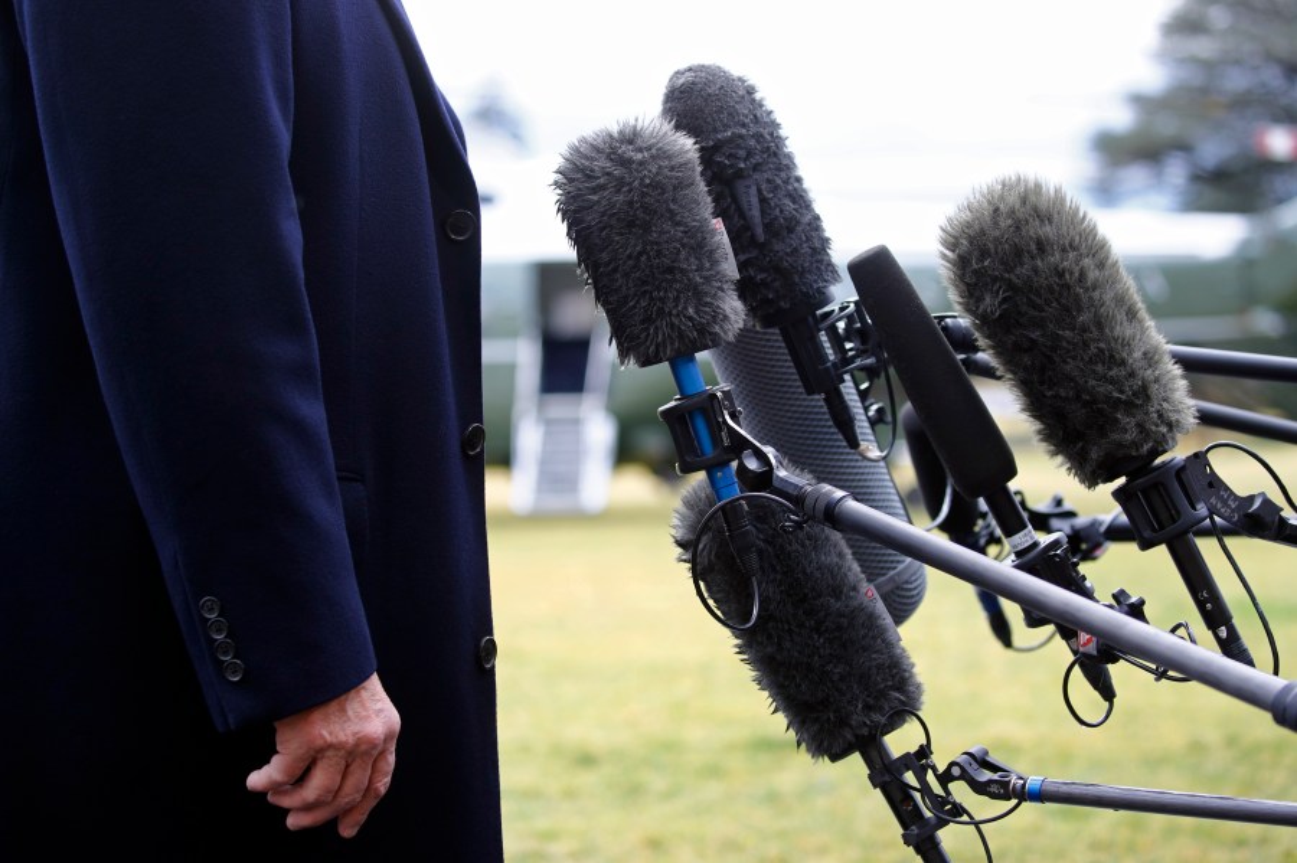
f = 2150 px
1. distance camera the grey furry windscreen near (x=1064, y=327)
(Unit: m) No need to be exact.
About 1.34 m from the camera.
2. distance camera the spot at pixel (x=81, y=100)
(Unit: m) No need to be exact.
About 1.12 m from the camera.
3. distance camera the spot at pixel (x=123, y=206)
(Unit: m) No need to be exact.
About 1.12 m from the camera.
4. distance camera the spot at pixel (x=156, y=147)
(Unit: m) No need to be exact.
About 1.12 m from the camera.
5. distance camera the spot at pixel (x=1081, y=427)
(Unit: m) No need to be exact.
About 1.35 m from the camera.
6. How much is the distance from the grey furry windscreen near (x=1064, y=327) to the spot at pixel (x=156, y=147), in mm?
My estimate is 567 mm.
